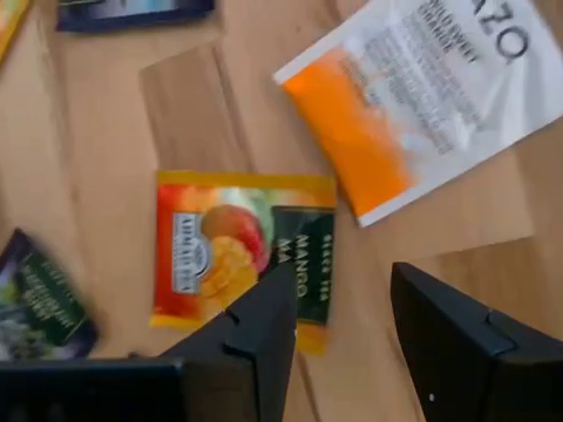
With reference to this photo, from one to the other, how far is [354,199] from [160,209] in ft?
0.28

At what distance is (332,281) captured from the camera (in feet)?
0.46

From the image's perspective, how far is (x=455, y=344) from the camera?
6.7 centimetres

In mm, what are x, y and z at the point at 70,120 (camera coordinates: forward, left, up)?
(184, 97, 42)

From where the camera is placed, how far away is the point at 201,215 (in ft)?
0.52

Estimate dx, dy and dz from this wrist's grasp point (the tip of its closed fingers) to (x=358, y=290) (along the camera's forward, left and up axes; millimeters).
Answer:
(31, -8, -10)

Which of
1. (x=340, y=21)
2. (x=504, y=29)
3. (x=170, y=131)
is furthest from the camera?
(x=170, y=131)

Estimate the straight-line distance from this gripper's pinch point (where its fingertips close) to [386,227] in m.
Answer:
0.03

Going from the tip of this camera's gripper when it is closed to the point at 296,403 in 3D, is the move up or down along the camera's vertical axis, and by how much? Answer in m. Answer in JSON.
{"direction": "down", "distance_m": 0.057}

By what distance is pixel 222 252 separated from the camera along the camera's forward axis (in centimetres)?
15.6

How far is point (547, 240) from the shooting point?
0.383 ft

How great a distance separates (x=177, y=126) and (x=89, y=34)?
2.49 inches

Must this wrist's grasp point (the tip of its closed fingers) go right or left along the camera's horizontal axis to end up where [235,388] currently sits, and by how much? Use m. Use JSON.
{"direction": "left", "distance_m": 0.026}

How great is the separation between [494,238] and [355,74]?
0.243 ft

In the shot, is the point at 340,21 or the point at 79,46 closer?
the point at 340,21

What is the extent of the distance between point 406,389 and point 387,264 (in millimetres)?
46

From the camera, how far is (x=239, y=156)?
154 millimetres

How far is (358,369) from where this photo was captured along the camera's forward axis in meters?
0.14

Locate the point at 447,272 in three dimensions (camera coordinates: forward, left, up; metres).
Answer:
(0.127, -0.058, -0.021)

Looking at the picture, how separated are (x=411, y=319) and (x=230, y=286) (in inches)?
3.32

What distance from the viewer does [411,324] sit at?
0.09 m

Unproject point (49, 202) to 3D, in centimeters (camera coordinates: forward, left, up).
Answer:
(19.0, 11.0, 0.4)

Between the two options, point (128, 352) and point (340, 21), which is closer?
point (340, 21)

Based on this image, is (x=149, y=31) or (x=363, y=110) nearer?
(x=363, y=110)

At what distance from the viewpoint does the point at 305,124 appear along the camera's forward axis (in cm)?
14.4

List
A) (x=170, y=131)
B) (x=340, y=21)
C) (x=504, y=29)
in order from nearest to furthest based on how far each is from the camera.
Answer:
(x=504, y=29), (x=340, y=21), (x=170, y=131)

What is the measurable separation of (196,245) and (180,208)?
1.7 cm
